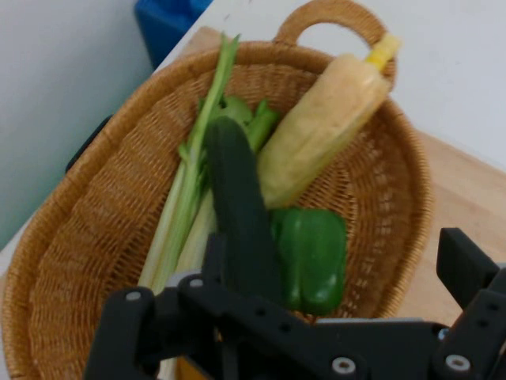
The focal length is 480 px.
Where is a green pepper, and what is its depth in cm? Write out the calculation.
Pixel: (310, 237)
Edge pixels: (308, 209), (308, 313)
Apparent span = 313 - 209 = 104 px
Actual span ~ 7.8 cm
Distance from the camera = focal length * actual span / apparent span = 480 * 7.8 / 104 = 36.0 cm
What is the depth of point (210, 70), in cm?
43.3
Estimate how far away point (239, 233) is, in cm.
33.8
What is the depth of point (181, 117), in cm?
45.4
